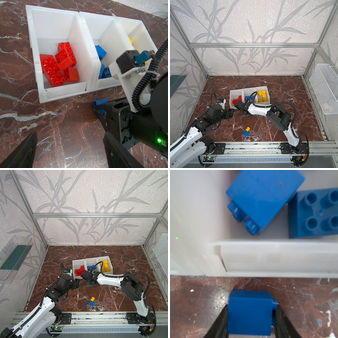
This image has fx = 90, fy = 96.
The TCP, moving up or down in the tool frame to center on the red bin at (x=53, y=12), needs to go 12.6 cm up.
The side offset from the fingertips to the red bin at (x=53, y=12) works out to 3.5 cm left.
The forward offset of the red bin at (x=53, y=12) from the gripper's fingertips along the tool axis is 19.0 cm.
